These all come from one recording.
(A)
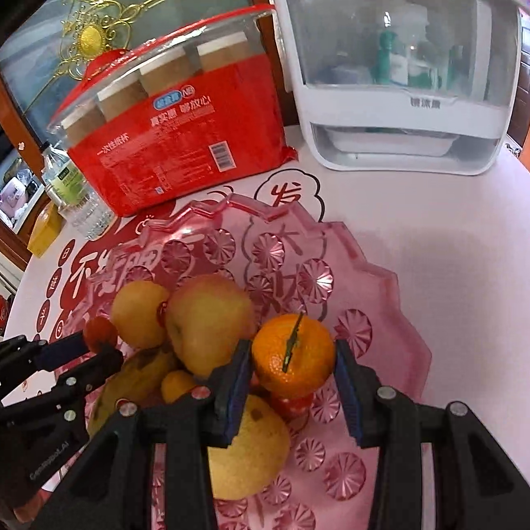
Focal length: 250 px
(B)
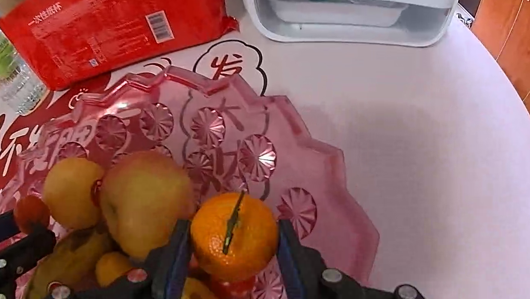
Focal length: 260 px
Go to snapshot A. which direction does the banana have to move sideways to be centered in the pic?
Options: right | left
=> right
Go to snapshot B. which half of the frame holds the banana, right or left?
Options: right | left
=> left
